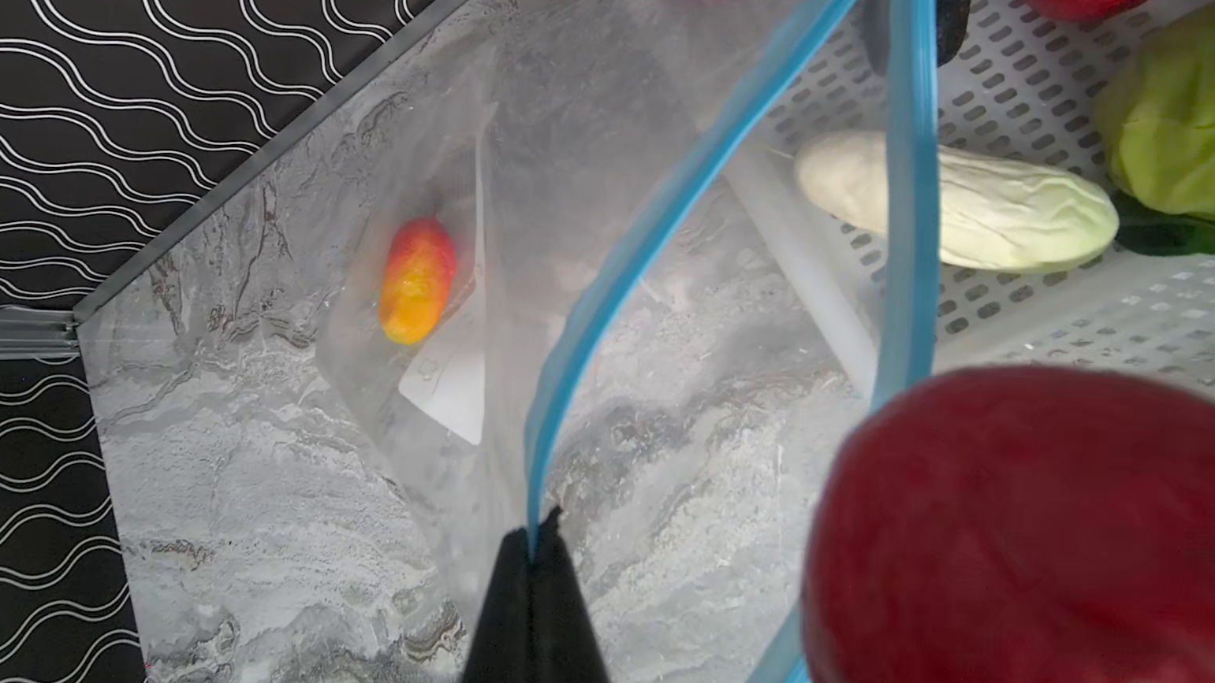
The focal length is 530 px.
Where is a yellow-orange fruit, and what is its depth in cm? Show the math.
Position in the image: (423, 259)
Endpoints: (399, 342), (434, 219)
Apparent span = √((434 − 399)² + (342 − 219)²) = 128 px
Actual span ≈ 8.2 cm
Depth = focal length × actual span ÷ apparent span = 530 × 8.2 ÷ 128 = 34.0 cm
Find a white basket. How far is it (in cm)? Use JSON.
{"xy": [1117, 302], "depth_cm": 24.4}
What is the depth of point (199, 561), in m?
0.431
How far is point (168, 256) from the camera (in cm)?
49.1
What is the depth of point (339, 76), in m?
0.474
